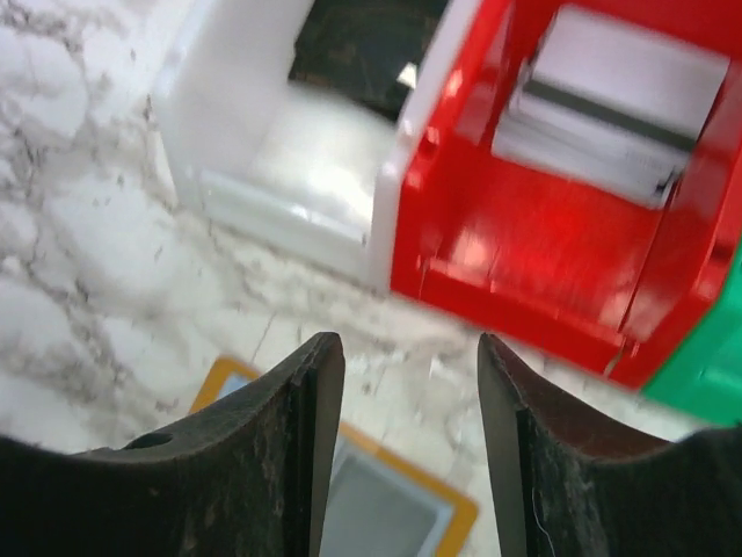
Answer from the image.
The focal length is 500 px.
> Would you say my fingertips are to the left of the white bin at pixel x=288, y=159?
[a] No
[b] Yes
[a]
> In relation to the red bin at pixel x=581, y=272, is the white bin at pixel x=288, y=159 right or left in the image?
[a] right
[b] left
[b]
> With the red bin at pixel x=581, y=272 as the fixed target, is the white bin at pixel x=288, y=159 moved down or up in the image?
[a] up
[b] down
[b]
